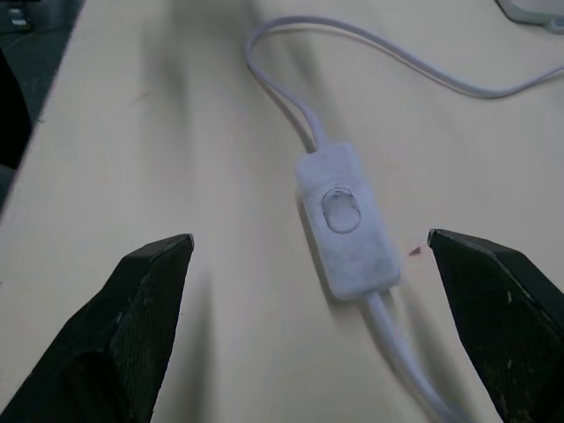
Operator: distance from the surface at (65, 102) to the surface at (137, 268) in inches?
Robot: 5.9 inches
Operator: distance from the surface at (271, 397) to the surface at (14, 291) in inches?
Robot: 4.0 inches
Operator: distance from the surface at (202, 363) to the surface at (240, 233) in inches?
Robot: 2.1 inches
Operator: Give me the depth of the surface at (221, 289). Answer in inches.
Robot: 5.3 inches
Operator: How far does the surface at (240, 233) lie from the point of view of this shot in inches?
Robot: 5.8 inches
